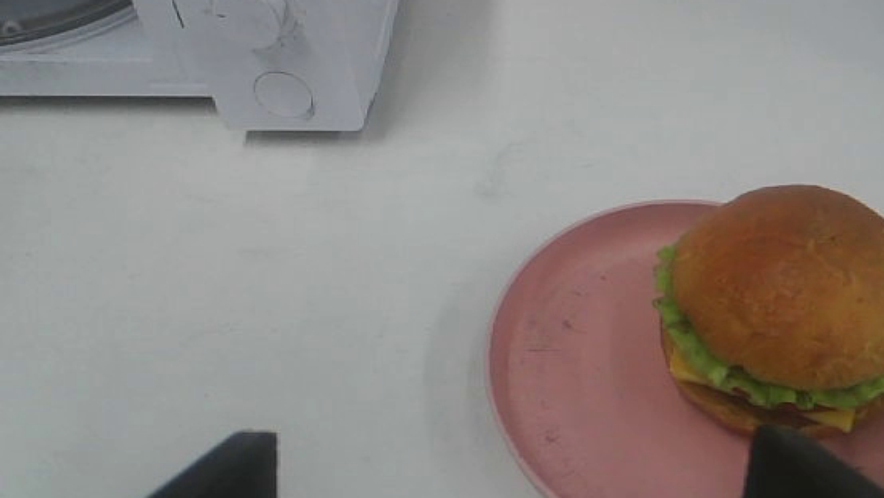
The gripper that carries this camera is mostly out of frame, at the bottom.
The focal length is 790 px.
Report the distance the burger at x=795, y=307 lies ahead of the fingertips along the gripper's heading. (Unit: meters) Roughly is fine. 0.19
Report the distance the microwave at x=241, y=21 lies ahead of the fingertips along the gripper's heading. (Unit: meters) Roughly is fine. 0.37
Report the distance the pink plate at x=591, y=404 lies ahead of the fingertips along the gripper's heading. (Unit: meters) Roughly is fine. 0.25
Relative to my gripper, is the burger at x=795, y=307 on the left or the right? right
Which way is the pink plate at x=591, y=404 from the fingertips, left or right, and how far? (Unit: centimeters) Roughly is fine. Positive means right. 5
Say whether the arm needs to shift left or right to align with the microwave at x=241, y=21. left
